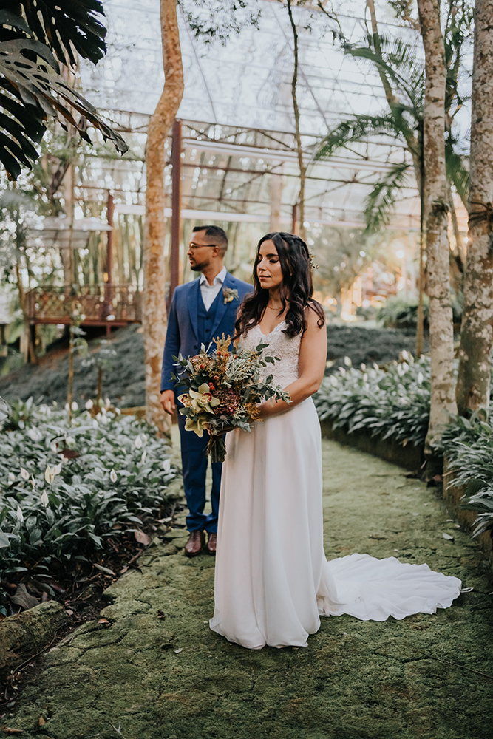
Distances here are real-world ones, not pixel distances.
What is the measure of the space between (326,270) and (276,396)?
24.6m

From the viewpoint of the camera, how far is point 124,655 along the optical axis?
2.72m

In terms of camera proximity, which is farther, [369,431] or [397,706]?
[369,431]

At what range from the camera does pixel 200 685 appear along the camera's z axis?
2461mm

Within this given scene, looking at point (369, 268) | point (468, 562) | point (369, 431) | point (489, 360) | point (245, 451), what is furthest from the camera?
point (369, 268)

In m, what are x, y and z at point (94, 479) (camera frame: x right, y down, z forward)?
(-1.18, 0.86, 4.45)

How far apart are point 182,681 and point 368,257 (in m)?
25.2

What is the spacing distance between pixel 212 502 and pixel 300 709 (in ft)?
6.08

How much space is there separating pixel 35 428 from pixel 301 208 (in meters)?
4.86

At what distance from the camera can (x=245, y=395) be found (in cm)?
267

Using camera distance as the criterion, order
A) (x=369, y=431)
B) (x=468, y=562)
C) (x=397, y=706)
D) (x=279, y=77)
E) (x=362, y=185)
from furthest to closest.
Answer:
(x=362, y=185) → (x=279, y=77) → (x=369, y=431) → (x=468, y=562) → (x=397, y=706)

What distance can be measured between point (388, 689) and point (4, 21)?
10.8 feet

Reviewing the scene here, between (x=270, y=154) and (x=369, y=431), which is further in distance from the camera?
(x=270, y=154)

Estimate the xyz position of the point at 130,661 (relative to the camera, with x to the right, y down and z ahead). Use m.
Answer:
(-0.54, 1.36, 2.67)

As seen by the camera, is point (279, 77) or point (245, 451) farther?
point (279, 77)

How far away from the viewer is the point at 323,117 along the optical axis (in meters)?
13.1

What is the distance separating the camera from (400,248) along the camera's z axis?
96.6ft

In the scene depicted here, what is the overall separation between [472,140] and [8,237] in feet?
41.5

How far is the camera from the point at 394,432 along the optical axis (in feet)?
21.0

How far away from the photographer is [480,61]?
15.8 ft

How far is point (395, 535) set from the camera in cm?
422

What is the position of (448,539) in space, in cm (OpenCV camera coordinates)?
(145, 122, 410)

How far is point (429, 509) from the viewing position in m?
4.76
